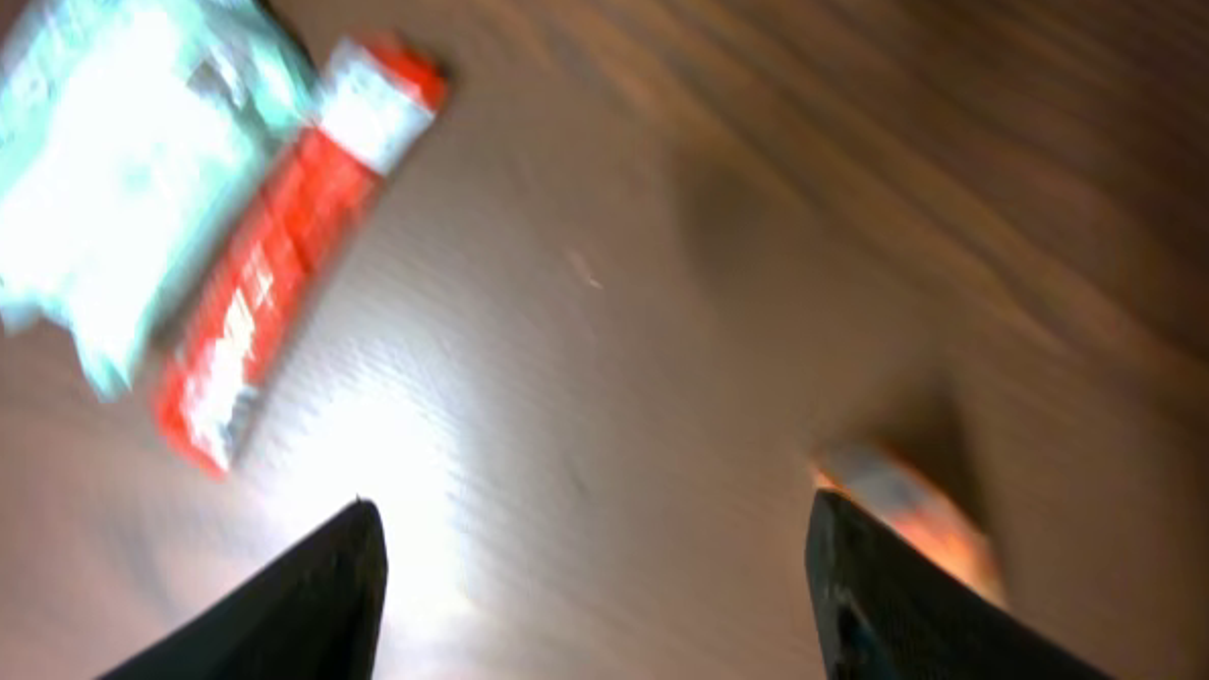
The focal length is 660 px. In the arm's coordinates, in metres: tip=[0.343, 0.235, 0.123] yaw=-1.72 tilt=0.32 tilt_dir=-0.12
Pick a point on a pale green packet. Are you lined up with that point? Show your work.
Pale green packet: pixel (135, 108)
Where the gripper would land: (589, 371)
Offset right in the picture ~ -0.135 m
Offset up in the picture ~ 0.082 m
Picture right, in the arm's axes = (cos(yaw), sin(yaw)) = (cos(-1.72), sin(-1.72)) = (-0.149, -0.989)
Picture up, in the arm's axes = (-sin(yaw), cos(yaw)) = (0.989, -0.149)
Move = offset right * picture right + offset up * picture up = -0.135 * (-0.149, -0.989) + 0.082 * (0.989, -0.149) = (0.101, 0.121) m
Goal = tip + move = (0.343, 0.235) + (0.101, 0.121) = (0.444, 0.356) m
Distance to move = sqrt(0.101**2 + 0.121**2) = 0.158 m
Lined up (within 0.02 m)? 0.158 >= 0.02, so no
